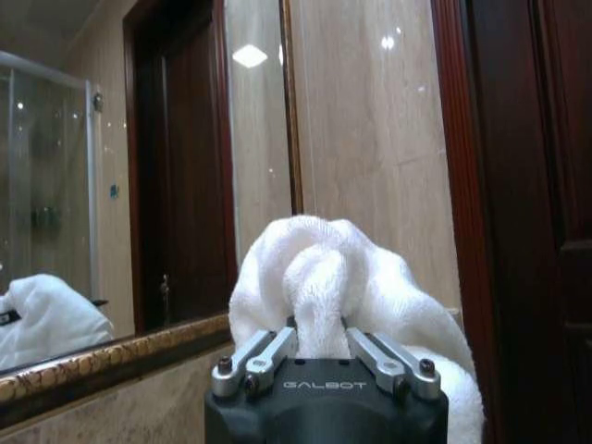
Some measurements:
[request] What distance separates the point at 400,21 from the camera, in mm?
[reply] 827 mm.
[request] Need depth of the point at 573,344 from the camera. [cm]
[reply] 67.4 cm.
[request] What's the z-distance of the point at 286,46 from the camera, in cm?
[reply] 89.4 cm.
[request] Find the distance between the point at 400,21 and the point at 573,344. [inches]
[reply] 28.6 in.
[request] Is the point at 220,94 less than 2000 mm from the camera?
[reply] Yes.
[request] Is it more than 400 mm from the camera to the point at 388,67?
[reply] Yes.
